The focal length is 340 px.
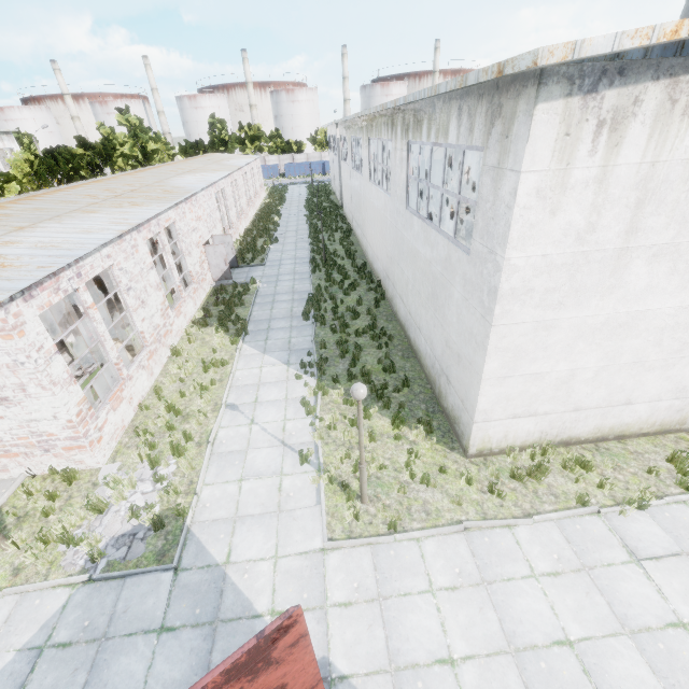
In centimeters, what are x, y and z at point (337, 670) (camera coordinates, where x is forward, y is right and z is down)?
(560, -11, 529)

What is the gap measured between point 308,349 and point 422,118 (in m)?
8.58

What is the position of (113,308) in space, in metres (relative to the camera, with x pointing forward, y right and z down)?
(18.31, -12.28, -1.92)

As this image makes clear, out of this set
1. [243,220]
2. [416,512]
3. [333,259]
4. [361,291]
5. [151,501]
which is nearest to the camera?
[416,512]

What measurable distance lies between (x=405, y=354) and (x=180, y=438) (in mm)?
8123

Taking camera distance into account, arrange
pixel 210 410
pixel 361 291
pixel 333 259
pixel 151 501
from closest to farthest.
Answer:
pixel 151 501
pixel 210 410
pixel 361 291
pixel 333 259

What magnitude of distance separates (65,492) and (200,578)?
15.6 feet

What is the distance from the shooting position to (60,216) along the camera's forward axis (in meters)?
12.4

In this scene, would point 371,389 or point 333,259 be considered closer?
point 371,389

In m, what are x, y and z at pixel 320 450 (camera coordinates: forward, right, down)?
(9.28, -0.65, 2.86)

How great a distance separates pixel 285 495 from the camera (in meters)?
8.34

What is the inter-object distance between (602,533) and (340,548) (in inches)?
215

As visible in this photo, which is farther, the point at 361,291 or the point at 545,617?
the point at 361,291

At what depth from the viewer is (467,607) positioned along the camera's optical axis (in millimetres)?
6188

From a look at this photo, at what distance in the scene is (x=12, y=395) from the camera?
313 inches

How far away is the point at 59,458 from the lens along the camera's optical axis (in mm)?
9094

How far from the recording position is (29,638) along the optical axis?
6203 mm

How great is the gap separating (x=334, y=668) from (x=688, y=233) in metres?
9.71

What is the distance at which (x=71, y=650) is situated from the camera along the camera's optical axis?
6.02 metres

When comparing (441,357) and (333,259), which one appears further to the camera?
(333,259)

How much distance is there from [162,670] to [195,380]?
8.32 meters

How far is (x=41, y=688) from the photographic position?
5.62 m

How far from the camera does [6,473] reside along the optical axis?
9180 millimetres
